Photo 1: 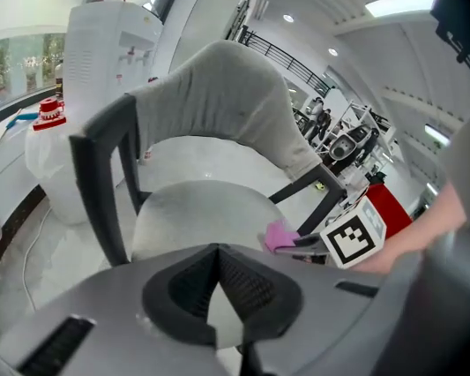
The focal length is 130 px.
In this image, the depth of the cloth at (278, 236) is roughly 11.3 inches.
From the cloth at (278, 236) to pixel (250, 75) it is 16.2 inches.
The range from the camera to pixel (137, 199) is 9.9 inches.
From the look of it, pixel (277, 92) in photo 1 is 13.3 inches from the camera.
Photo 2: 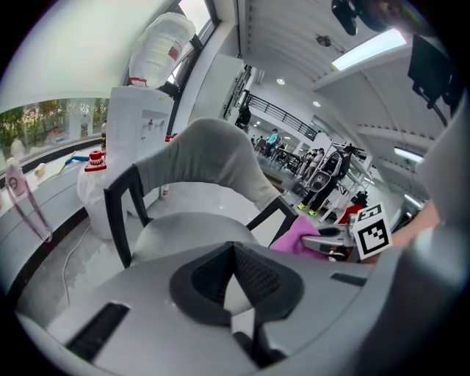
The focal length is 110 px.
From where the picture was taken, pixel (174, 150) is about 13.4 inches away.
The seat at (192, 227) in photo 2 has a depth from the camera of 14.2 inches.
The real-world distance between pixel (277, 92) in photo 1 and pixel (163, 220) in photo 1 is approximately 17.7 inches.
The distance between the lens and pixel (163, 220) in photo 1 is 8.9 inches.
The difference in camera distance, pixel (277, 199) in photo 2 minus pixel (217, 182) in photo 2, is -3.3 inches.
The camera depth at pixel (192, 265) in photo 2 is 2.4 inches.
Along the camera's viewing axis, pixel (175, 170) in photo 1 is 37.1 inches out.
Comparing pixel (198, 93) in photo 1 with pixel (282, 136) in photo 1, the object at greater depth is pixel (282, 136) in photo 1.
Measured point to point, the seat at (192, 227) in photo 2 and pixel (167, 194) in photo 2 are 34.0 inches apart.
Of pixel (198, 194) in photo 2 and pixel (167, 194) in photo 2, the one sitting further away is pixel (198, 194) in photo 2.
